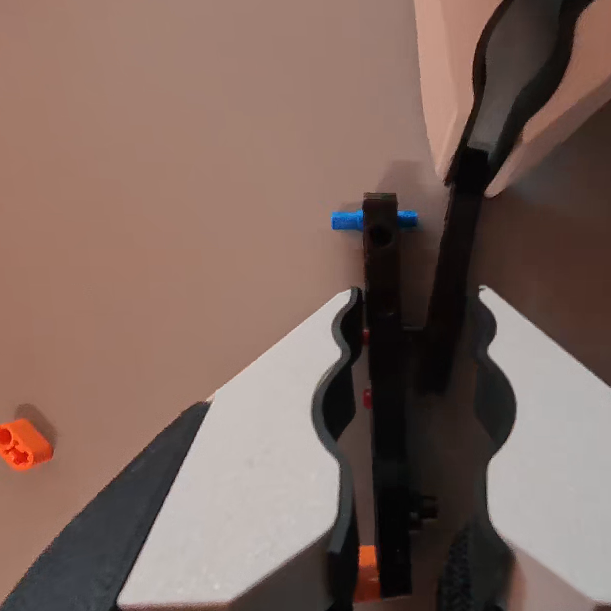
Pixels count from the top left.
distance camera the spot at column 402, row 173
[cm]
roughly 15.5 centimetres
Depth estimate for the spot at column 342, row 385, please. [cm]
roughly 10.3 centimetres
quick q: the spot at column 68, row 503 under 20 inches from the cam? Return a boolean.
true
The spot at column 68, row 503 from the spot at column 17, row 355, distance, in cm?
roughly 4.7 centimetres
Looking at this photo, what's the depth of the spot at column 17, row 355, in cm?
roughly 18.0 centimetres
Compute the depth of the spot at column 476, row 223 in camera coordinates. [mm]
roughly 144 millimetres
